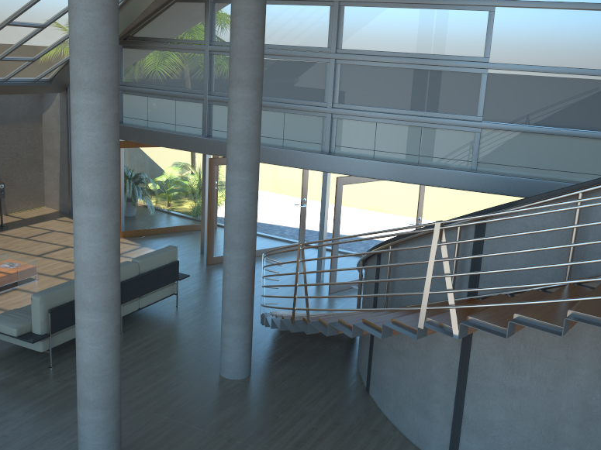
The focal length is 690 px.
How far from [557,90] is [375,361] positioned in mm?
4994

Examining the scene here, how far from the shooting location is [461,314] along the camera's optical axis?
5.17 meters

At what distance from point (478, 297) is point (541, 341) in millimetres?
639

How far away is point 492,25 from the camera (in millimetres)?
10041

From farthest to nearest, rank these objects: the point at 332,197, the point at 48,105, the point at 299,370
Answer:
the point at 332,197 → the point at 48,105 → the point at 299,370

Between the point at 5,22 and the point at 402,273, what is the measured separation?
25.2 feet

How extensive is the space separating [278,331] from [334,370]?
55.2 inches

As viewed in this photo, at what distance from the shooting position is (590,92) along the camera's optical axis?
32.1 feet

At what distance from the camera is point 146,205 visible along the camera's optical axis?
14.2m

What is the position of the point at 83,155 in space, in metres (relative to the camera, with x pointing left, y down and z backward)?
(1.75, -0.56, -5.58)

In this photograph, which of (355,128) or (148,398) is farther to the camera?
(355,128)

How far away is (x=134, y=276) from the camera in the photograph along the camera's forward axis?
9.53 meters

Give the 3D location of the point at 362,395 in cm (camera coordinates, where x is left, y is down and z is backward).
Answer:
(-73, 201, -808)

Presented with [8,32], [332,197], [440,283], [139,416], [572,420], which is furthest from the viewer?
[332,197]

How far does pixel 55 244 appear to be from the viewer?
43.9ft

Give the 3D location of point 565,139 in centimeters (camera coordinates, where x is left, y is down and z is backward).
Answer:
(-391, -126, -1002)

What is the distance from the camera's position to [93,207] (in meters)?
5.68

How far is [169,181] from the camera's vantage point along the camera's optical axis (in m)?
14.3

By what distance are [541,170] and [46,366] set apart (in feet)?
24.2

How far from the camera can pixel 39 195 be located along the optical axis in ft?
52.8

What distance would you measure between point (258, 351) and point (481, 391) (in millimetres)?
3648

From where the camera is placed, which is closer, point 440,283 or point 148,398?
point 440,283

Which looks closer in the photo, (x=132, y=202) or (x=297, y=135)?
(x=297, y=135)
